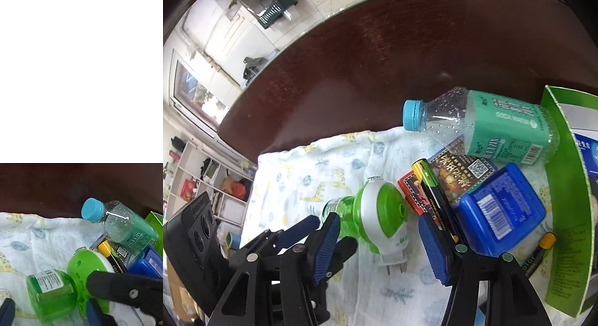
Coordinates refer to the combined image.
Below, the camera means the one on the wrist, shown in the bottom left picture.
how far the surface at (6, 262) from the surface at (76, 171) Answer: 0.133 m
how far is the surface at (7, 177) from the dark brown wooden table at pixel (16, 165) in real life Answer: 0.016 m
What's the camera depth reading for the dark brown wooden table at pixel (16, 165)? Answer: 0.128 m
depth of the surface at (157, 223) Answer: 0.253 m
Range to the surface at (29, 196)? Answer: 0.162 m
